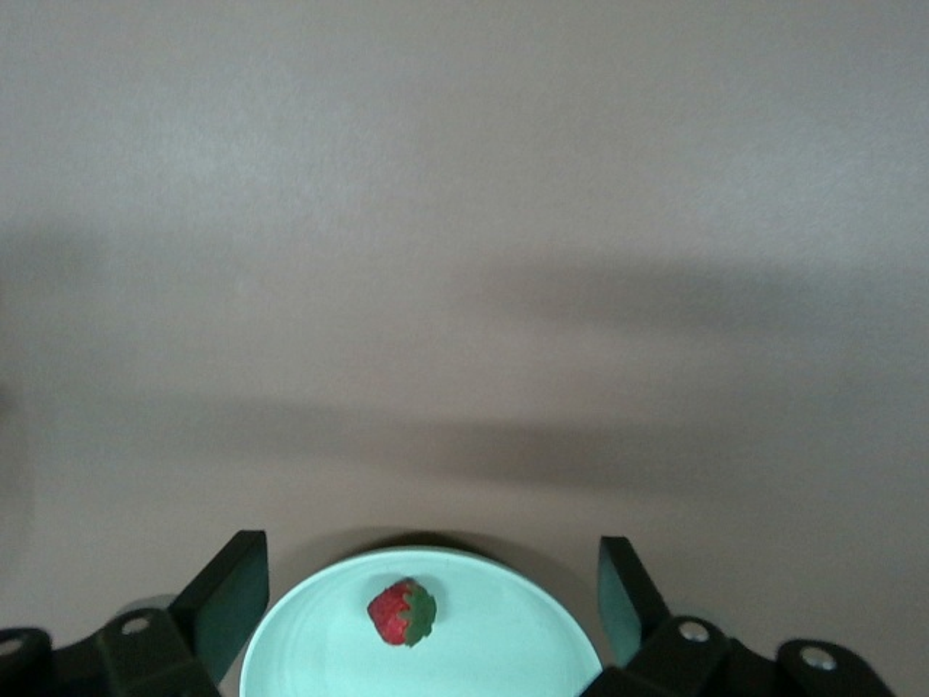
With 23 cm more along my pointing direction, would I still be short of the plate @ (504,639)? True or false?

False

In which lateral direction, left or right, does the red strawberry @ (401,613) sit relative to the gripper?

Left

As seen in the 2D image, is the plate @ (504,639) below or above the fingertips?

Below

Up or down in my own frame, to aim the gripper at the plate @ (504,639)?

Down

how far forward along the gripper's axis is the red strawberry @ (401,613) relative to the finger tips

About 11.2 cm

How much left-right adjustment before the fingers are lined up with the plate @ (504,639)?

Right by 3.0 cm

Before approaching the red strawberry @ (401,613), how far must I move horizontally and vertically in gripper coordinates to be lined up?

Left by 2.4 cm, down by 7.8 cm

